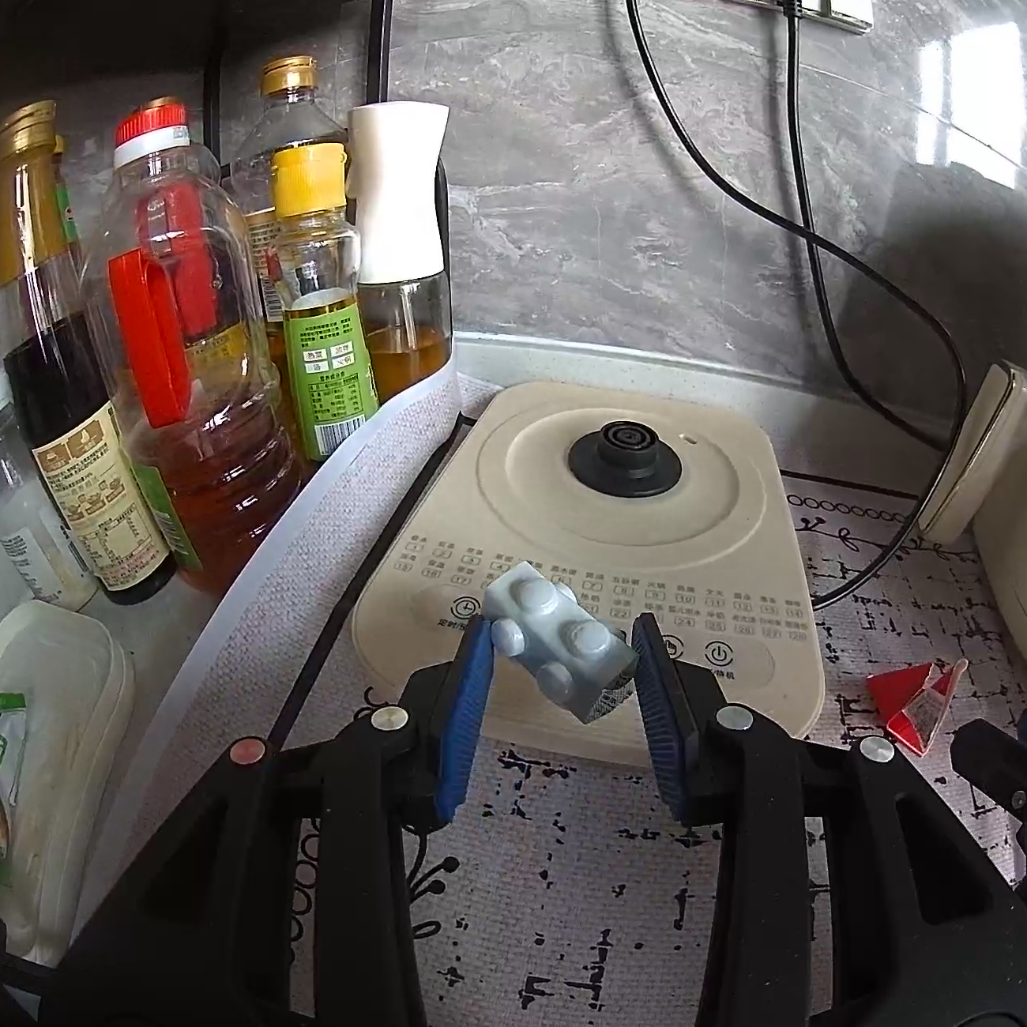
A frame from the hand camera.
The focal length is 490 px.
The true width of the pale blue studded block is 2 cm.
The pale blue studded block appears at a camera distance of 11 cm.
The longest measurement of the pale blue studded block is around 5 cm.
